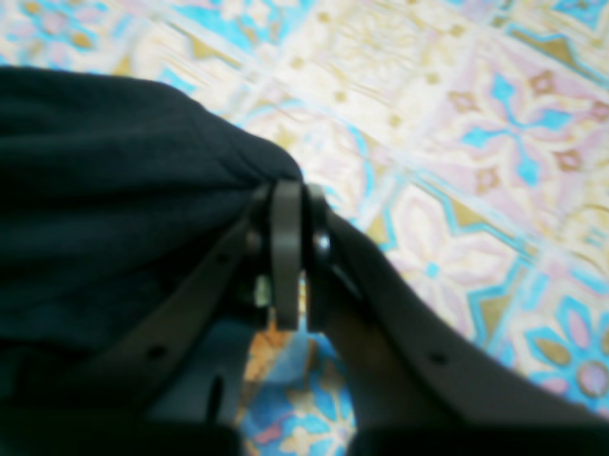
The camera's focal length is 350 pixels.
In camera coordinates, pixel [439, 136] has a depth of 18.5cm.
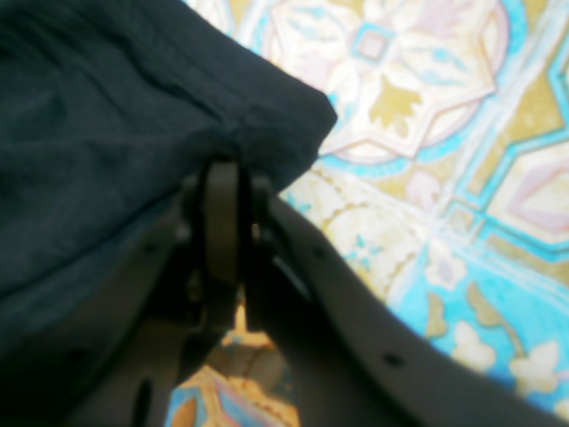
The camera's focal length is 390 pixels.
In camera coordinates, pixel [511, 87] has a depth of 12.9cm.
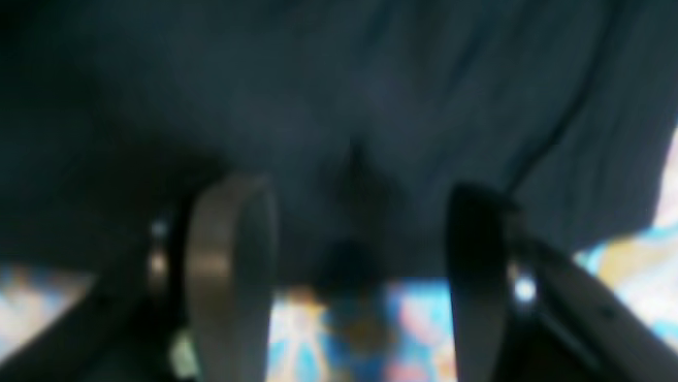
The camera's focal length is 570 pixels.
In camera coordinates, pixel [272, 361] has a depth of 16.7cm.
